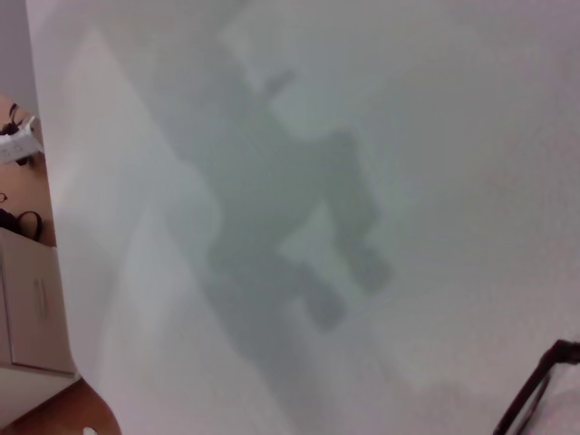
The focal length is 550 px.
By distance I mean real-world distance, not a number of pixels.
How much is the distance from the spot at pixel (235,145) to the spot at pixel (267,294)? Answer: Approx. 3.8 inches
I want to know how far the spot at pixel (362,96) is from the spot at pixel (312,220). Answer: Approx. 3.0 inches
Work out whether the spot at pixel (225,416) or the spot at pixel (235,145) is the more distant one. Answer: The spot at pixel (235,145)
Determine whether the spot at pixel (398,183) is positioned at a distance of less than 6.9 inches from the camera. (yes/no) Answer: No
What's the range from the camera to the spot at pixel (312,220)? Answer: Approx. 11.1 inches
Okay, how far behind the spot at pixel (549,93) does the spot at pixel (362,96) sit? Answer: Approx. 1.7 inches
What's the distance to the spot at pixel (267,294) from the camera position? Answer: Approx. 10.8 inches
